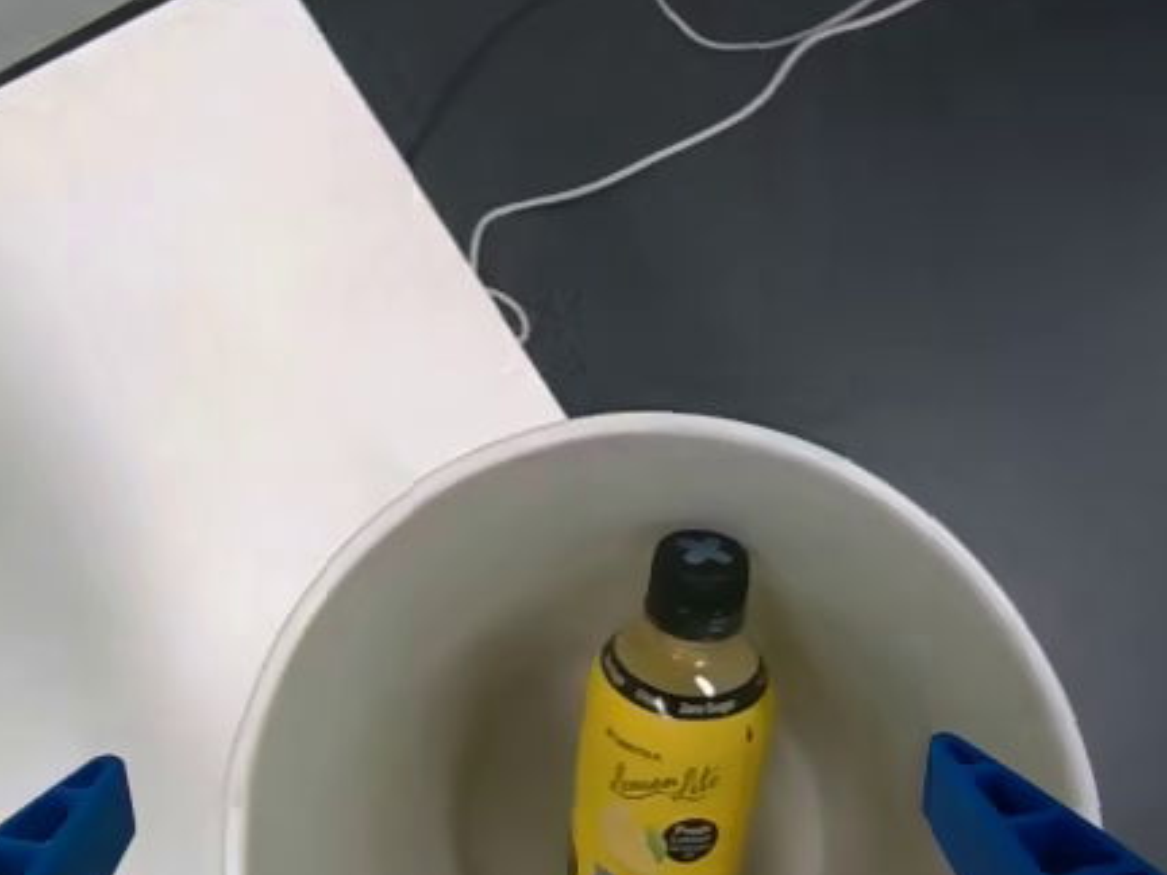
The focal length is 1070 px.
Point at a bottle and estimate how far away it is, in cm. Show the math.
Location: (657, 798)
Edges: (576, 773), (752, 812)
Apparent size = sqrt((752 - 576)**2 + (812 - 773)**2) = 180 px
True size ~ 5.9 cm
Distance from the camera = focal length * true size / apparent size = 1070 * 5.9 / 180 = 35.1 cm
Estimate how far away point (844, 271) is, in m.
1.361
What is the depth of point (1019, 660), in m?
0.261
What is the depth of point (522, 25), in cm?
155.8
